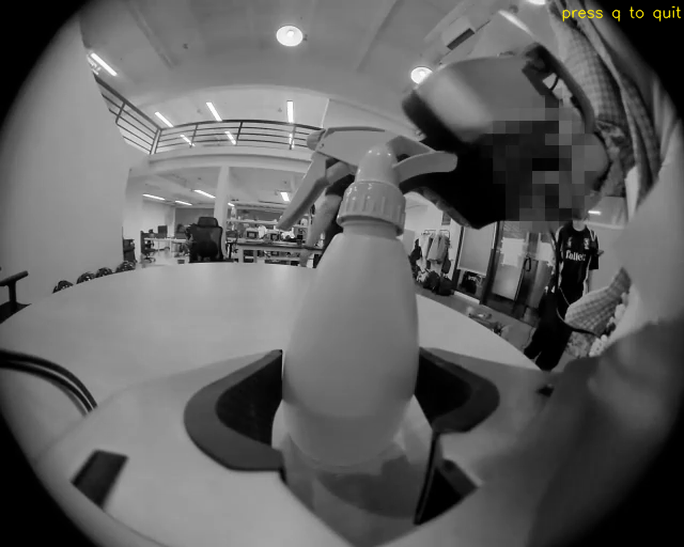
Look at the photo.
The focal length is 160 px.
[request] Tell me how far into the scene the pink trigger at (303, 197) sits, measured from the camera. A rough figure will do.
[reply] 10 centimetres
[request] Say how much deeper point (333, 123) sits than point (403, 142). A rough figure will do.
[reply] 232 centimetres
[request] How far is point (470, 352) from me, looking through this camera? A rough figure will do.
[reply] 19 centimetres
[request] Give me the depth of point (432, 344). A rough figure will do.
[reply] 22 centimetres
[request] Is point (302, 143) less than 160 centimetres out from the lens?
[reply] no
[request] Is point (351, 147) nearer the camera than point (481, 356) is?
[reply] yes
